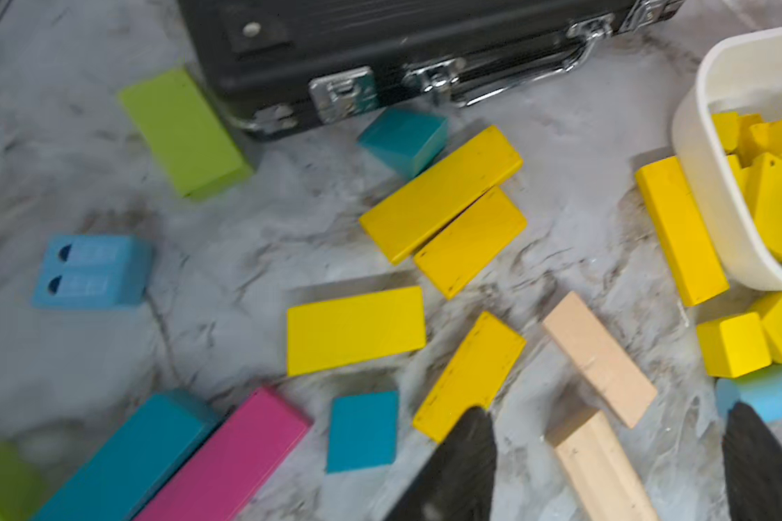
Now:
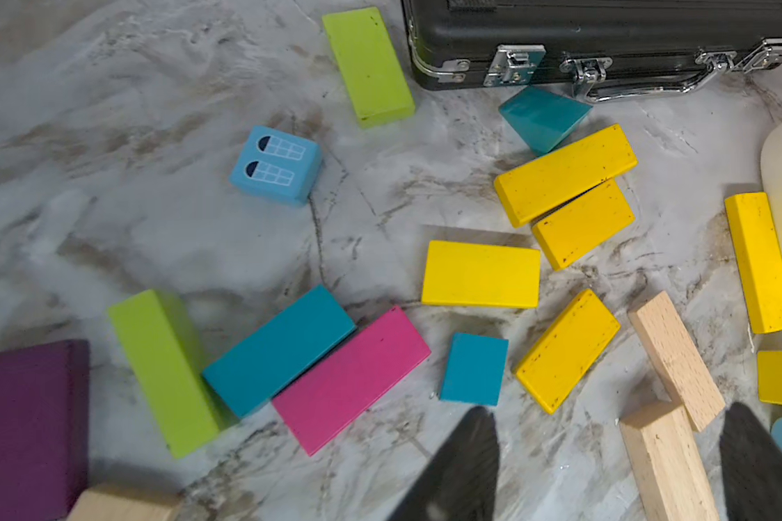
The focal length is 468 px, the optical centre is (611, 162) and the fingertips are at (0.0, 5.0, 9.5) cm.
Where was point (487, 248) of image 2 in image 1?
[356, 299]
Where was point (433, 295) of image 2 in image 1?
[301, 365]
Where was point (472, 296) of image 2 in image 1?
[347, 355]
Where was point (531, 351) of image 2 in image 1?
[427, 394]
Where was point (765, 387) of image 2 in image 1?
[704, 360]
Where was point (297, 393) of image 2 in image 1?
[158, 509]
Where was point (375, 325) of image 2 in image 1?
[239, 413]
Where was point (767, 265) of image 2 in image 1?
[687, 236]
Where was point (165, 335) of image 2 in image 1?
out of view
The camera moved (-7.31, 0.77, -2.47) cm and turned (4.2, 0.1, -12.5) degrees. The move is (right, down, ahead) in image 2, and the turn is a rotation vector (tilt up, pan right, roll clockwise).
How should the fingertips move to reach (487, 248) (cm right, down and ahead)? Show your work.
Same point in image 1: (356, 299)
Lens distortion: small
Corrected for the turn = (356, 299) rotated by (-4.2, -0.1, 12.5) degrees = (322, 277)
Parallax in x = 322 - 487 = -165 px
Pixels from centre = 322 - 611 = -289 px
Depth = (focal length * move right - pixels from centre * move ahead) / parallax = (468 * (-7.31) - (-289) * (-2.47)) / (-165) = (-3421.08 - 713.83) / (-165) = -4134.91 / (-165) = 25.1 cm
Right of the camera ~ -6.6 cm
Down from the camera ~ 4.3 cm
Offset = (right, down, depth) - fingertips = (-6.6, 4.3, 25.1) - (0.0, 5.0, 9.5) = (-6.6, -0.7, 15.6) cm
Would closing now pinch that exact spot? no
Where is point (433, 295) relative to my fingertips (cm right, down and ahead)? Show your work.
Same point in image 1: (301, 365)
Lens distortion: small
Corrected for the turn = (301, 365) rotated by (-4.2, -0.1, 12.5) degrees = (249, 332)
Parallax in x = 249 - 433 = -184 px
Pixels from centre = 249 - 611 = -362 px
Depth = (focal length * move right - pixels from centre * move ahead) / parallax = (468 * (-7.31) - (-362) * (-2.47)) / (-184) = (-3421.08 - 894.14) / (-184) = -4315.22 / (-184) = 23.5 cm
Right of the camera ~ -8.9 cm
Down from the camera ~ 6.2 cm
Offset = (right, down, depth) - fingertips = (-8.9, 6.2, 23.5) - (0.0, 5.0, 9.5) = (-8.9, 1.2, 14.0) cm
Would closing now pinch that exact spot? no
